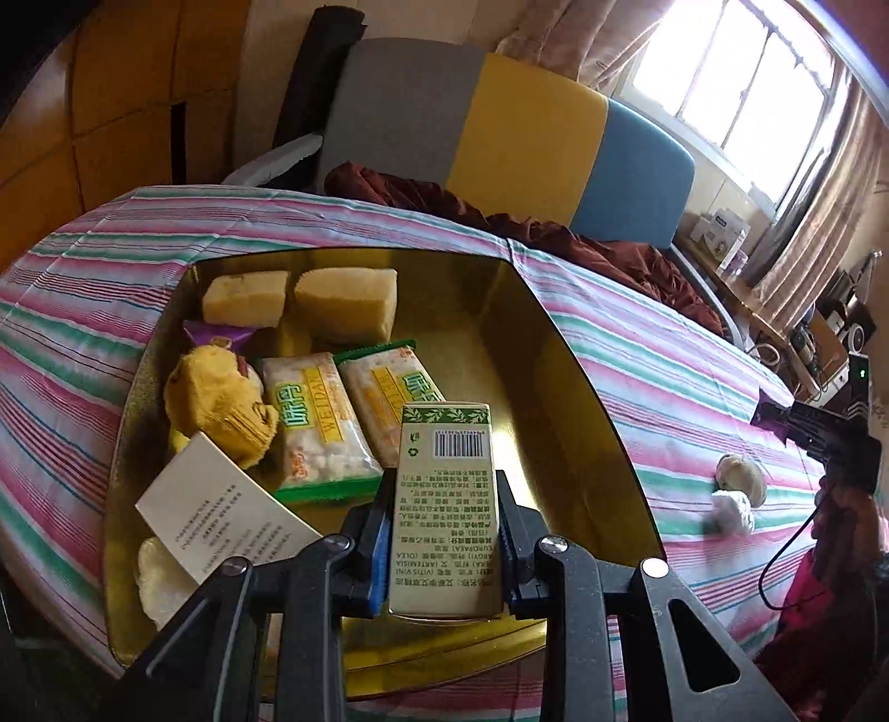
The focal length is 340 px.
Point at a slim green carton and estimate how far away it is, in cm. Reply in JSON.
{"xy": [445, 500], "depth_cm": 9.5}
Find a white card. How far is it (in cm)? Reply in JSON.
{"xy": [223, 517], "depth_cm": 10.6}
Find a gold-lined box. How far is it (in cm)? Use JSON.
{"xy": [562, 356], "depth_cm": 23.4}
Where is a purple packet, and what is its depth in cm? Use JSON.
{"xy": [217, 335], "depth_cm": 18.0}
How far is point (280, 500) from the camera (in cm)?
15.6
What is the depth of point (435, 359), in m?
0.264
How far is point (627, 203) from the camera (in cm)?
80.8
